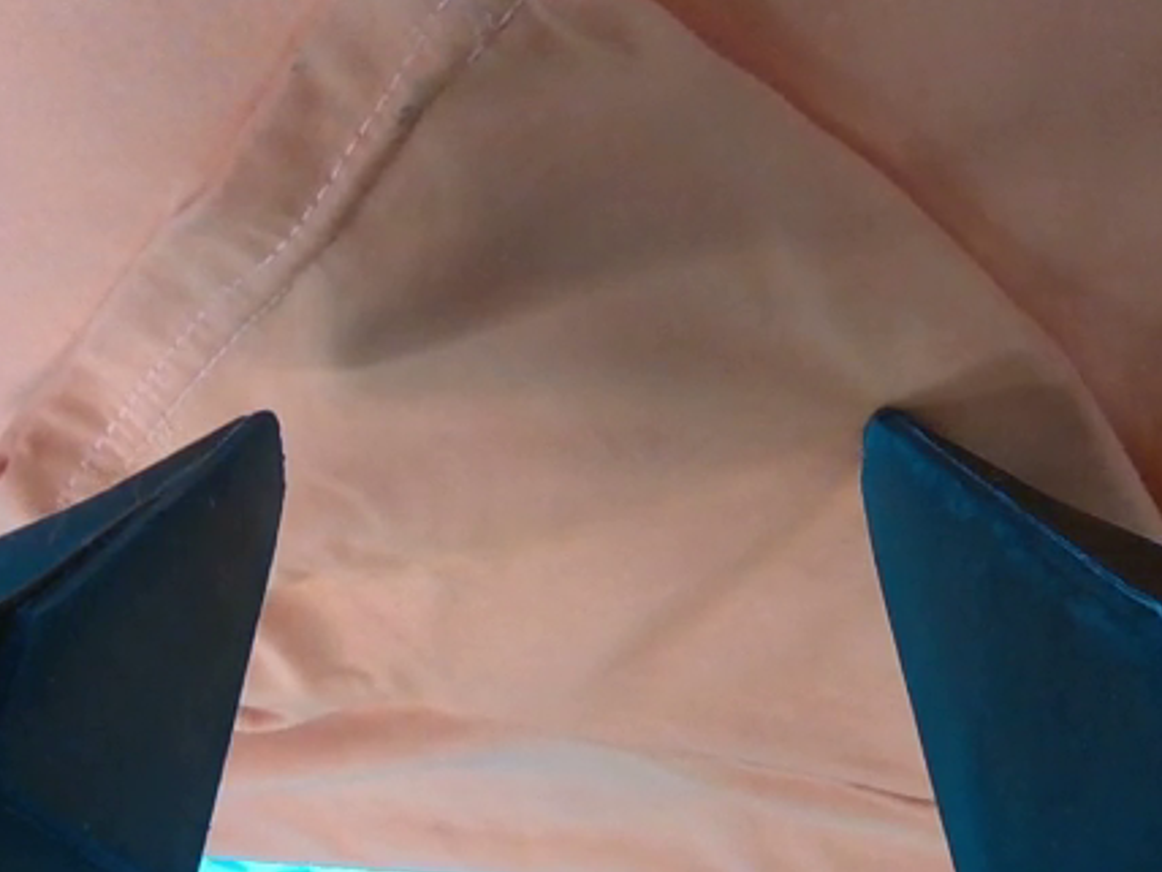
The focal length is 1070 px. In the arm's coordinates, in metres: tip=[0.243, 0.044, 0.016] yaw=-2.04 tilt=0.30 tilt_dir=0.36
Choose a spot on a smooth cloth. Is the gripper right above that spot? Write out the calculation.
Smooth cloth: pixel (875, 25)
Spot straight below the gripper: (587, 393)
Error right in the picture ≈ 0.032 m
Error up in the picture ≈ 0.061 m
Picture right, in the arm's axes = (cos(yaw), sin(yaw)) = (cos(-2.04), sin(-2.04)) = (-0.452, -0.892)
Picture up, in the arm's axes = (-sin(yaw), cos(yaw)) = (0.892, -0.452)
Move = error right * picture right + error up * picture up = 0.032 * (-0.452, -0.892) + 0.061 * (0.892, -0.452) = (0.040, -0.056) m
Target = tip + move = (0.243, 0.044) + (0.040, -0.056) = (0.283, -0.012) m
Length of the move = sqrt(0.040^2 + (-0.056)^2) = 0.069 m
Lined up (within 0.02 m)? 0.069 >= 0.02, so no
